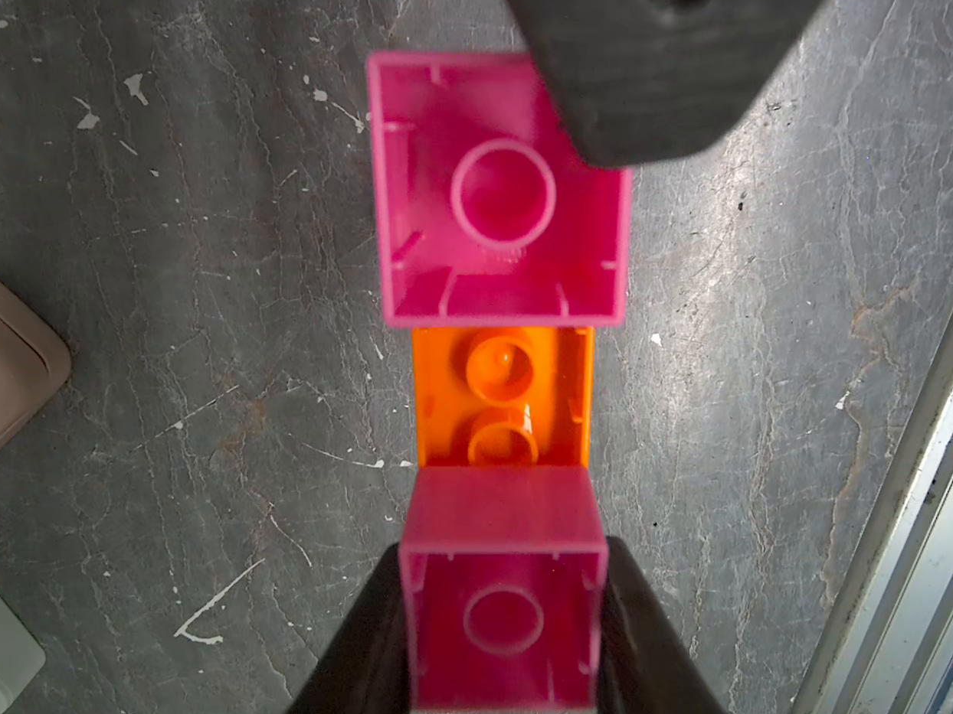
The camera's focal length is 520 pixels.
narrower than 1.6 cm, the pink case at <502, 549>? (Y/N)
N
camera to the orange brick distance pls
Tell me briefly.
Somewhere near 9.0 cm.
